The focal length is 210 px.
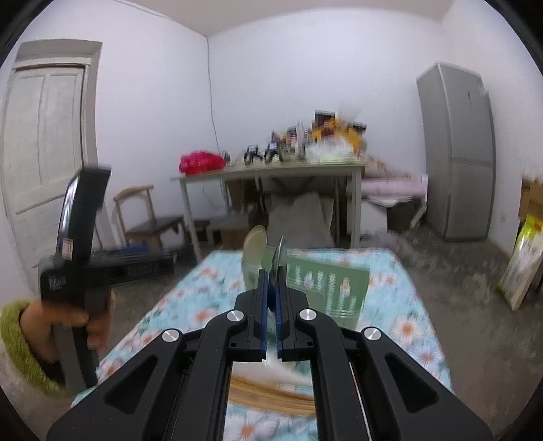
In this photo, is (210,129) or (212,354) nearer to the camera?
(212,354)

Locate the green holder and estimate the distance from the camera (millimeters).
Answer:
[333,288], 285 millimeters

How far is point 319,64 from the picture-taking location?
178.2 centimetres

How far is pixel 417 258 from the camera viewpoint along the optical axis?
51.04 inches

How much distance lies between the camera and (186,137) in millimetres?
2007

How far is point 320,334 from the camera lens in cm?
6.4

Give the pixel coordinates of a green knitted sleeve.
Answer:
(17, 339)

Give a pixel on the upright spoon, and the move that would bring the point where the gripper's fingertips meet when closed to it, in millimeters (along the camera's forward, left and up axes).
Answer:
[255,253], offset (172, 21, -5)

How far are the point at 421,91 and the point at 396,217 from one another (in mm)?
1417

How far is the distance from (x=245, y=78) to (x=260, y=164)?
1.502 metres

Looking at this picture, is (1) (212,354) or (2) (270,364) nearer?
(1) (212,354)

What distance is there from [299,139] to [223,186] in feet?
2.597

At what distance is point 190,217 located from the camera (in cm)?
140.4

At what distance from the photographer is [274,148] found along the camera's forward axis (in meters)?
1.486

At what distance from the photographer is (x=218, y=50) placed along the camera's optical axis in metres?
2.049

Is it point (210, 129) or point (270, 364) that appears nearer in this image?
point (270, 364)

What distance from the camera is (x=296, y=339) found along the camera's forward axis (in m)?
0.067

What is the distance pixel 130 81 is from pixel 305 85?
70.67 inches

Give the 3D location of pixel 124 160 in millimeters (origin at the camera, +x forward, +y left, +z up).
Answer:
(1327, 1162, 513)

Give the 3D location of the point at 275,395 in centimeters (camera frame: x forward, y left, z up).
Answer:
(20.6, -0.8, -22.5)
